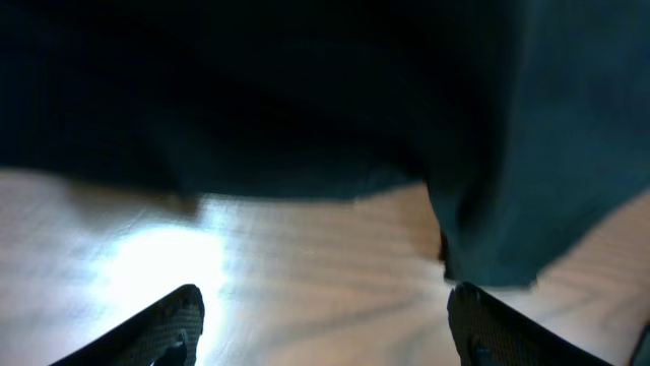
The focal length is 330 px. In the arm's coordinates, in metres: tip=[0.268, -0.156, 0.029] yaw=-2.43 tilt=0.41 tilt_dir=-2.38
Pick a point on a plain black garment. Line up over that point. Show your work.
Plain black garment: pixel (319, 100)
Spot straight below the gripper: (285, 232)
Error right in the image ≈ 0.013 m
Error up in the image ≈ 0.049 m
Image right, in the arm's axes = (cos(yaw), sin(yaw)) = (cos(-2.43), sin(-2.43)) = (-0.757, -0.653)
Image up, in the arm's axes = (-sin(yaw), cos(yaw)) = (0.653, -0.757)
Move = error right × image right + error up × image up = 0.013 × (-0.757, -0.653) + 0.049 × (0.653, -0.757) = (0.022, -0.046) m
Goal = tip + move = (0.268, -0.156) + (0.022, -0.046) = (0.290, -0.202) m
Length of the move = √(0.022² + (-0.046)²) = 0.051 m
Lined up before moving (within 0.02 m)? 0.051 ≥ 0.02, so no
